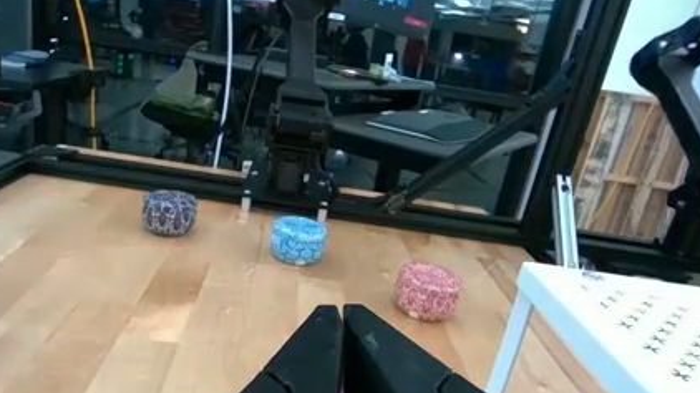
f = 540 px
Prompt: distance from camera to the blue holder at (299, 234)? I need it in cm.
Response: 59.3

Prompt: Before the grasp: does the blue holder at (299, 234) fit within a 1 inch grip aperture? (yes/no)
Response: No

